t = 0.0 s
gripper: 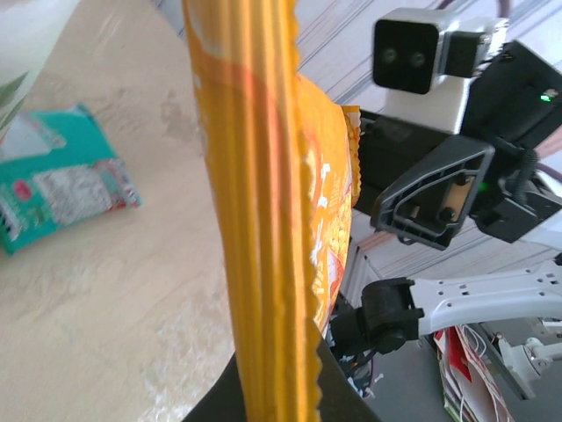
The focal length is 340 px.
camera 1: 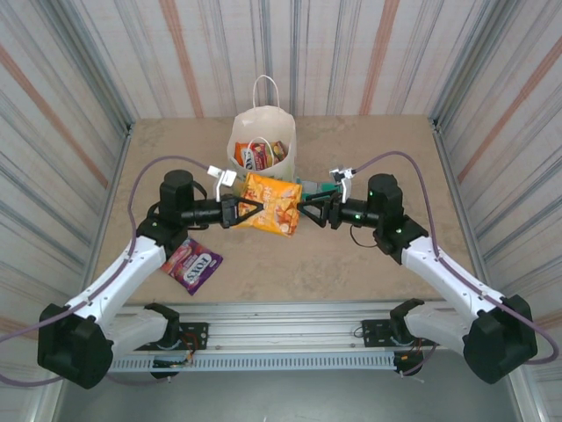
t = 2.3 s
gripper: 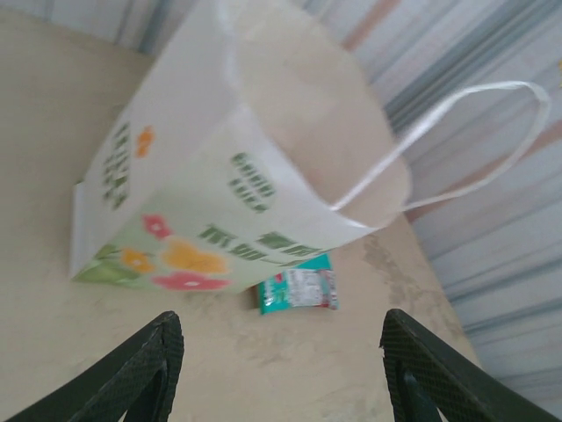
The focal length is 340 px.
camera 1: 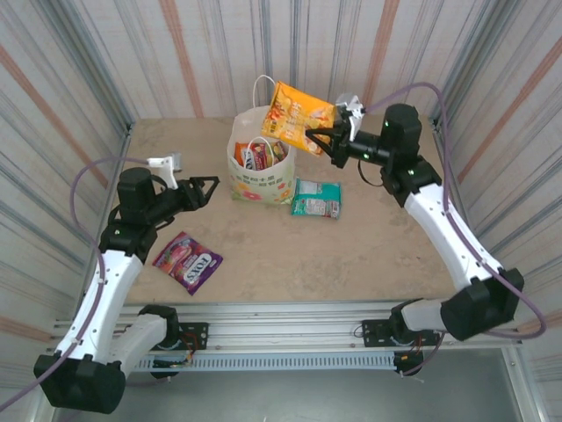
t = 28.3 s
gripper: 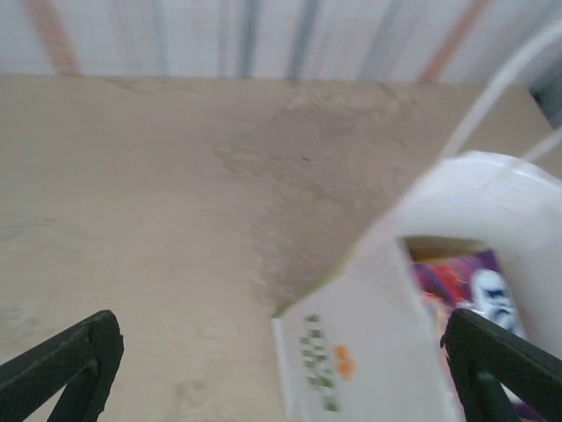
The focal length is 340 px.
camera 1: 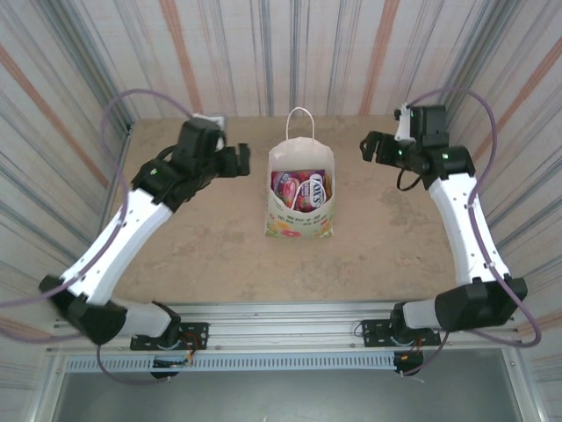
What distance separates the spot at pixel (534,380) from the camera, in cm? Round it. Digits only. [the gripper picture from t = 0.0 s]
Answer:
117
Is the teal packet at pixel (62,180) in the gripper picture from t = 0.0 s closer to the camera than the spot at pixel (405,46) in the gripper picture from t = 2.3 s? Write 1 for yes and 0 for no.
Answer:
1
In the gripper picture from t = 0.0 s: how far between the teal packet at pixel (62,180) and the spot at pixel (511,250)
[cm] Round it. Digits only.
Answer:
81
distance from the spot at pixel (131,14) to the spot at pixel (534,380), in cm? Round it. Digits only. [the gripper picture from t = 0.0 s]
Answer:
159
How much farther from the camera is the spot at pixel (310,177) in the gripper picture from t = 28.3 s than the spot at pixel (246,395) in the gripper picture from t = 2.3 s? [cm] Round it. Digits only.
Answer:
14
